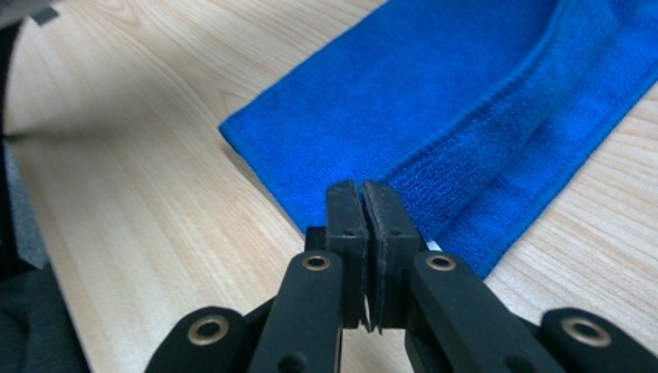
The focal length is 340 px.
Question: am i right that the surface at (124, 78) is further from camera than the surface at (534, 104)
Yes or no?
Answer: yes

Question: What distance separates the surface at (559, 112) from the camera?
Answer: about 6.1 in

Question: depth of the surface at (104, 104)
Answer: about 9.3 in

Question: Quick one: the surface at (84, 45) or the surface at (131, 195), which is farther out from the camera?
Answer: the surface at (84, 45)

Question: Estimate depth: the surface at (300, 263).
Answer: about 2.7 in

